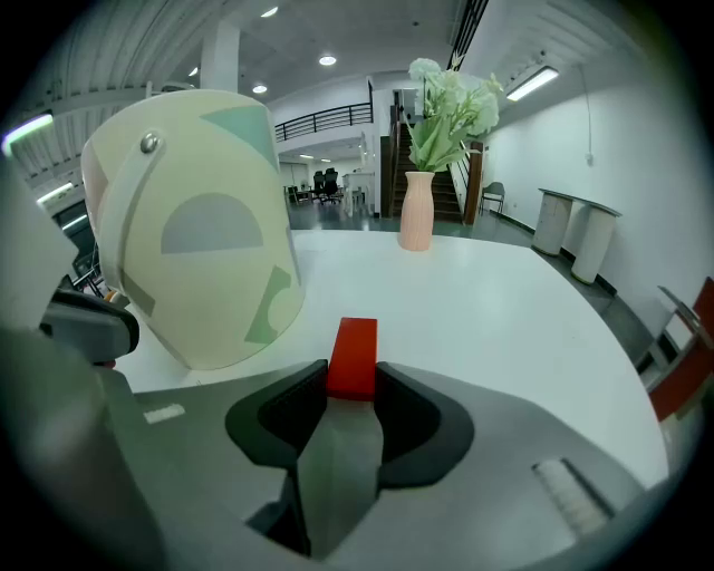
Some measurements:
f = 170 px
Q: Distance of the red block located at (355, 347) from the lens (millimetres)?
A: 113 millimetres
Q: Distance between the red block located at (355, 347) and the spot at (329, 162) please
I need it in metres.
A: 5.677 metres
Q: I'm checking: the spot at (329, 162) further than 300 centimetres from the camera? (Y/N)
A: Y
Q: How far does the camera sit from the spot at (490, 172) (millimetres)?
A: 2451 millimetres
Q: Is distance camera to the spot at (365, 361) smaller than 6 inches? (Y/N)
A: Y
